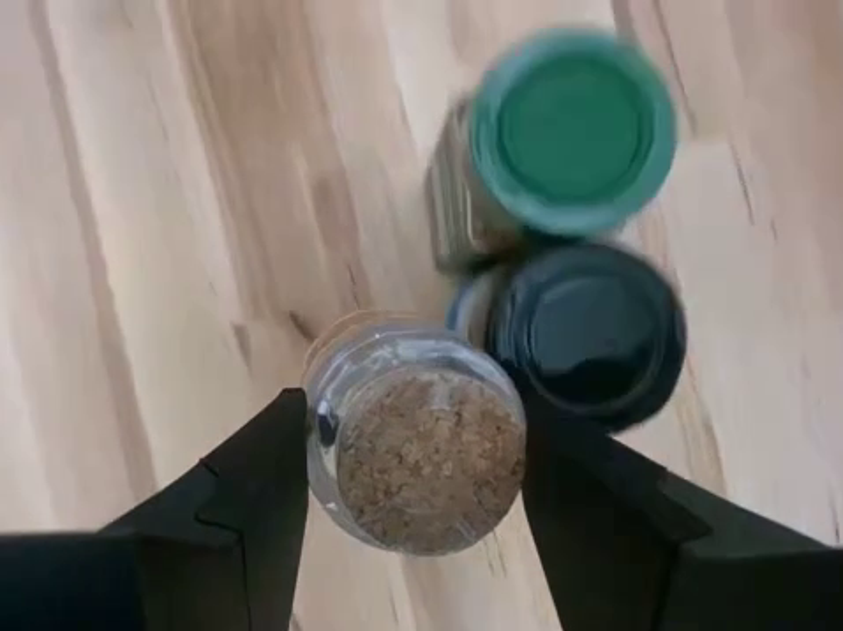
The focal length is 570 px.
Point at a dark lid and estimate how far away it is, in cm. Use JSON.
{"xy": [584, 332], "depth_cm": 12.3}
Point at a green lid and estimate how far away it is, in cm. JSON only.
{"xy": [572, 127], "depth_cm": 12.2}
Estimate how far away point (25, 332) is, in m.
0.231
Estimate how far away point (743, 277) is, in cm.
22.7
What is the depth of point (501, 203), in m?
0.122
